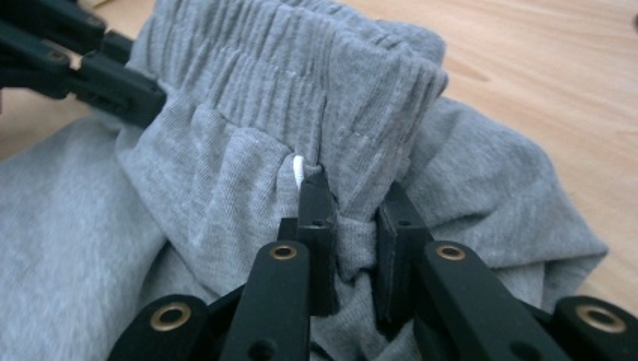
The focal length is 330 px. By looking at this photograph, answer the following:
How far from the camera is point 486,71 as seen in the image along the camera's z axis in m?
0.187

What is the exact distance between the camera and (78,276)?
0.122m

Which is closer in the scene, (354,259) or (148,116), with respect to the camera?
(354,259)

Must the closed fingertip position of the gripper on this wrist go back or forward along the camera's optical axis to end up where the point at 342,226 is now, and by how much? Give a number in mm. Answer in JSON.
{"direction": "back", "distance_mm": 23}

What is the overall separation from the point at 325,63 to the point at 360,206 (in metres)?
0.047

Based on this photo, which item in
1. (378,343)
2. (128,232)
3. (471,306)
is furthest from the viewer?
(128,232)

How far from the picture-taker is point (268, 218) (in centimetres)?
10.7

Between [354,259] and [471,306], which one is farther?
[354,259]

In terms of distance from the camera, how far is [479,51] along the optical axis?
196 mm

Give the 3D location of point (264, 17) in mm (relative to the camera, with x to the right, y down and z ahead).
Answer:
(-20, -60, 121)

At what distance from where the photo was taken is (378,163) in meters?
0.089

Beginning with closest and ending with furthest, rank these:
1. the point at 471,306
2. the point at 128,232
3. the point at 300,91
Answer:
the point at 471,306, the point at 300,91, the point at 128,232

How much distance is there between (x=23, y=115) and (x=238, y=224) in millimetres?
205

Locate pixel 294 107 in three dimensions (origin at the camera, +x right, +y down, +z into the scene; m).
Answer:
(-0.009, -0.026, 0.117)

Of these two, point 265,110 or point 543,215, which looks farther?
point 265,110

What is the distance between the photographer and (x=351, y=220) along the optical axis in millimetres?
90

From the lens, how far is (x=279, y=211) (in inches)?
4.19

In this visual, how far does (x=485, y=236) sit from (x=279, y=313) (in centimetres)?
6.1

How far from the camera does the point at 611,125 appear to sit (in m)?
0.158

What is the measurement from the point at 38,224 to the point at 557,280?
0.217 meters

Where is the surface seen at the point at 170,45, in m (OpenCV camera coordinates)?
(-0.064, -0.058, 0.140)

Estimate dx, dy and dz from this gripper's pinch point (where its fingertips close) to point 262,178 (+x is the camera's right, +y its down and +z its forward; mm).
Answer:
(-28, -7, 1)

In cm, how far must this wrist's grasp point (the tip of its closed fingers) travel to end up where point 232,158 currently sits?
4.3

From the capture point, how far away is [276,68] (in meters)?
0.123

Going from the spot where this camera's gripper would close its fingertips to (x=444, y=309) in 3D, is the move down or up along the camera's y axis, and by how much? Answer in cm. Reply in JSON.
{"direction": "down", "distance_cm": 1.7}

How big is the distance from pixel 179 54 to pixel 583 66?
0.691ft

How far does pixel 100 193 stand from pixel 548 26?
0.900 ft
